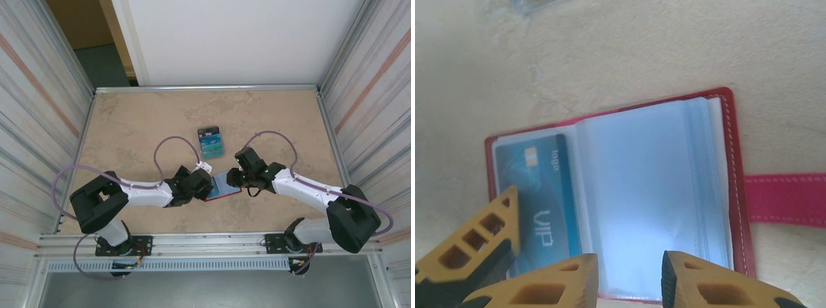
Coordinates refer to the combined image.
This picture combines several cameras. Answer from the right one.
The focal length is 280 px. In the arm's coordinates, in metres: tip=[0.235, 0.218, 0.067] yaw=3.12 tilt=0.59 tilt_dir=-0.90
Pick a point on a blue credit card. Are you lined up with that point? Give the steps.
Blue credit card: at (542, 200)
Going straight down, the gripper lands at: (673, 229)
Error right in the image ≈ -0.078 m
Error up in the image ≈ 0.009 m
Image right, in the arm's axes = (cos(yaw), sin(yaw)) = (cos(3.12), sin(3.12)) = (-1.000, 0.022)
Image up, in the arm's axes = (-sin(yaw), cos(yaw)) = (-0.022, -1.000)
Move = error right * image right + error up * image up = -0.078 * (-1.000, 0.022) + 0.009 * (-0.022, -1.000) = (0.078, -0.011) m
Goal = tip + move = (0.235, 0.218) + (0.078, -0.011) = (0.313, 0.207) m
Length of the move = sqrt(0.078^2 + (-0.011)^2) = 0.079 m
Lined up (within 0.02 m)? 0.079 >= 0.02, so no
